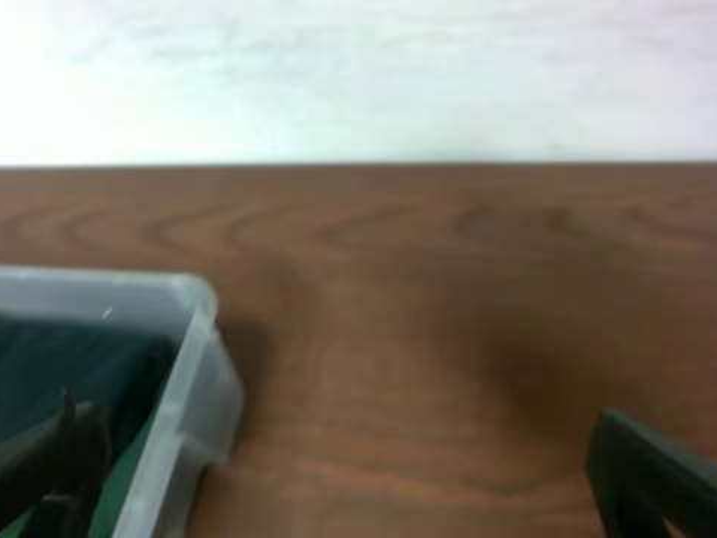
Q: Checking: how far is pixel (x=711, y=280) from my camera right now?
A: Around 42.3 centimeters.
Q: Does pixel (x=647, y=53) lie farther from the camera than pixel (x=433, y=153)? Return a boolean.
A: False
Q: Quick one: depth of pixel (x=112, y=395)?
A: Around 29.4 centimeters.
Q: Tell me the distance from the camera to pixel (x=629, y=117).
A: Around 48.0 centimeters.
